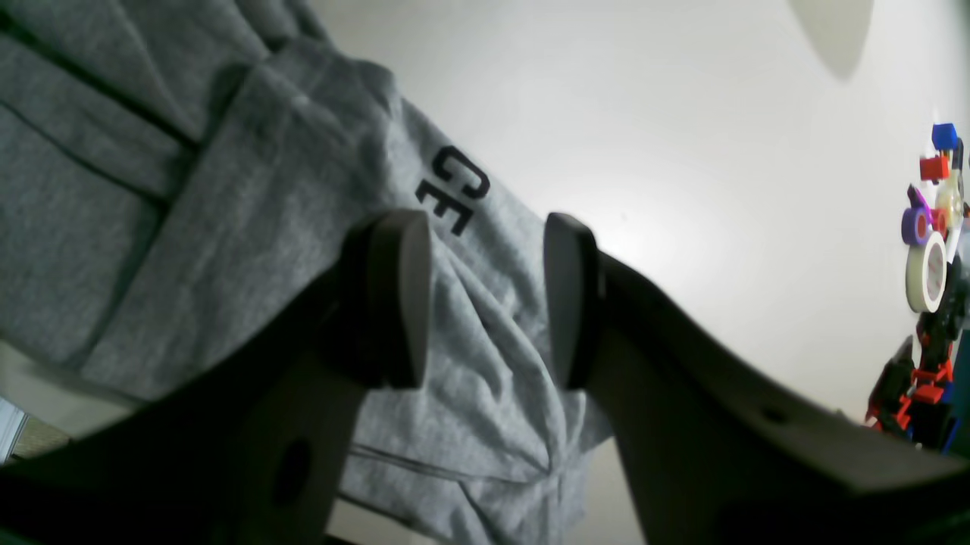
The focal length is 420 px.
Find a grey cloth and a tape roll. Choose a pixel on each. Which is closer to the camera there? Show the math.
Grey cloth: pixel (207, 141), depth ≈ 17.7 cm
Tape roll: pixel (927, 256), depth ≈ 55.3 cm
Depths: 17.7 < 55.3
Answer: grey cloth
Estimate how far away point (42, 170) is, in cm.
15.7
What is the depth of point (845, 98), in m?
0.47
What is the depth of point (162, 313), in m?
0.17
